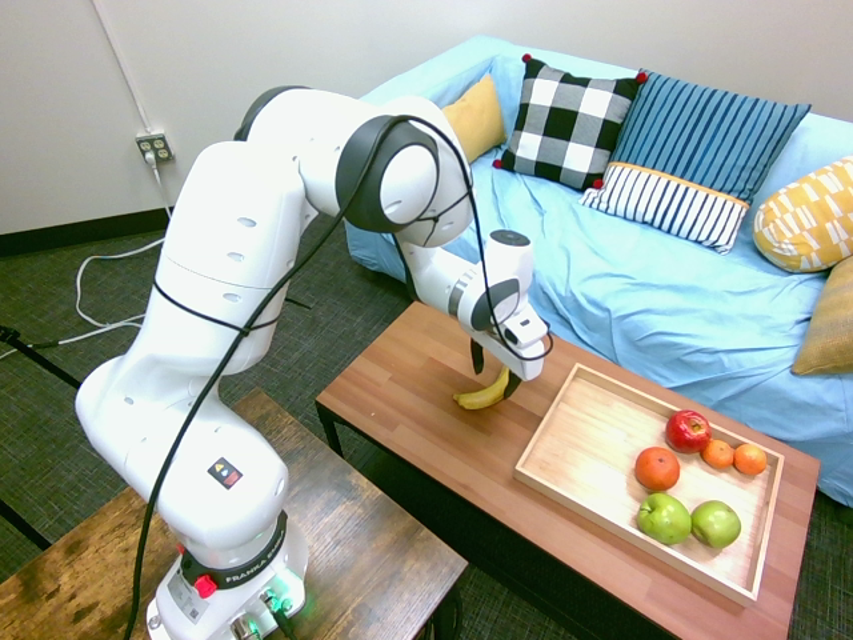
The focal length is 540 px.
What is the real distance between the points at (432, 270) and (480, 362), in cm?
30.3
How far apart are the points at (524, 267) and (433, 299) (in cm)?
15.8
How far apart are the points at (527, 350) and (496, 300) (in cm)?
15.1
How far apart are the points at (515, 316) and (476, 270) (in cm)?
13.5
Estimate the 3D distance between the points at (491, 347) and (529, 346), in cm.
10.4
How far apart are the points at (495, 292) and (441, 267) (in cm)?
10.2
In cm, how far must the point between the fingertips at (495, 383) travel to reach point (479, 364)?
5.0
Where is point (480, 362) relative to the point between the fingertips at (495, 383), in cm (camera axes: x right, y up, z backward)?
-3.0, 4.4, 0.0
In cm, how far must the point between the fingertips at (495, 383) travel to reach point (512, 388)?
6.2
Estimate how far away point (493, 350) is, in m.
1.025
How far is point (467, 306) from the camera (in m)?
0.840
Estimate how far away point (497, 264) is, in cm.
85.4
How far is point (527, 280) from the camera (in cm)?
90.5
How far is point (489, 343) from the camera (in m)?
1.028
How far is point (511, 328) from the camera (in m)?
0.933
